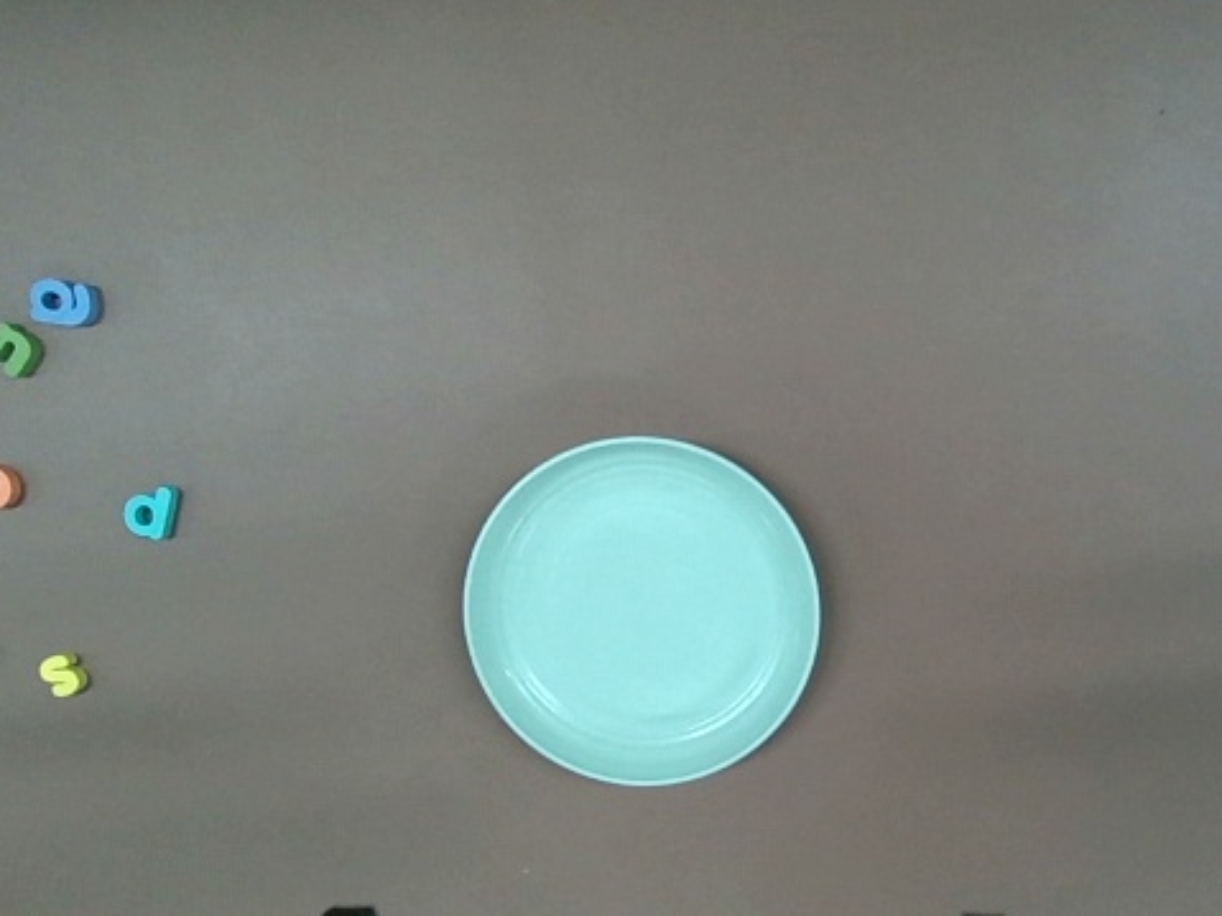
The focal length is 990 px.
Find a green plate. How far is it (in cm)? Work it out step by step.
Pixel: (644, 611)
Edges: (465, 611), (817, 611)
Apparent size = 817 − 465 = 352 px
Physical size ≈ 19.8 cm
Depth = focal length × physical size ÷ apparent size = 990 × 19.8 ÷ 352 = 55.7 cm
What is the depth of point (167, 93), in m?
0.530
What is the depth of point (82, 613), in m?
0.585
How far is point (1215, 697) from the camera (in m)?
0.577
